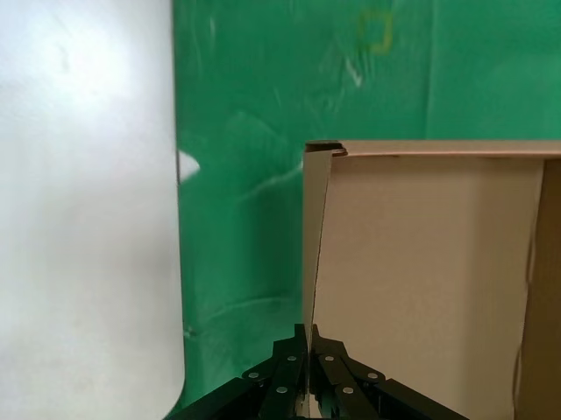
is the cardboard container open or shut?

It's open at the top, with its inside showing.

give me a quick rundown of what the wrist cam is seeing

A black gripper at the bottom of the frame is at the left wall of a brown cardboard box. The box sits on a wrinkled green surface and runs off the right side of the view. A smooth, silvery-white panel with a rounded corner fills the left side.

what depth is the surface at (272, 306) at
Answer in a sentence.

Along the camera's viewing axis, the surface at (272, 306) is 32.8 cm out.

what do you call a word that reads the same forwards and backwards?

It's called a palindrome.

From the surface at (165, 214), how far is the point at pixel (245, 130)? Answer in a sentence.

Measured point to point, the surface at (165, 214) and the point at pixel (245, 130) are 9.7 cm apart.

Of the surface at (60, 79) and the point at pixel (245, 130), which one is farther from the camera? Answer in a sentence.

Of the point at pixel (245, 130) and the surface at (60, 79), the one farther from the camera is the point at pixel (245, 130).

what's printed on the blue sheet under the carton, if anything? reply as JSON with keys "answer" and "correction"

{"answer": "a faint yellowish square outline near the top", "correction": "the sheet is green, not blue"}

